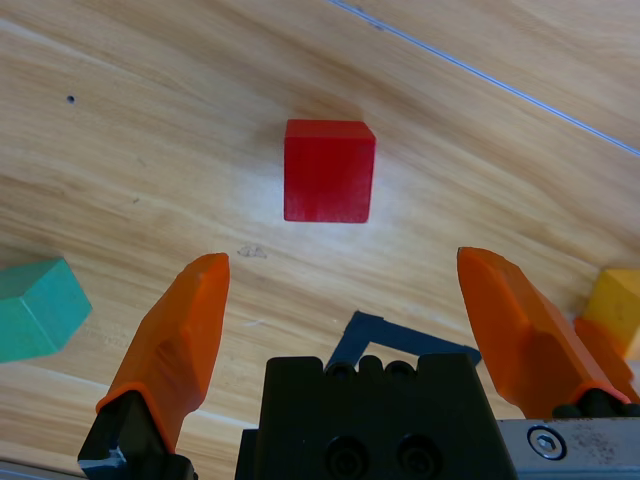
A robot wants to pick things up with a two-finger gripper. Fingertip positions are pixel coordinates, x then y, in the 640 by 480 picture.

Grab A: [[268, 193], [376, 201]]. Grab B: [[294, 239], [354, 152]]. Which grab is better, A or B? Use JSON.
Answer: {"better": "A", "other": "finger_hits_object"}

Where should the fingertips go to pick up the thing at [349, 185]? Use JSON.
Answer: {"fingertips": [[265, 161], [386, 165]]}

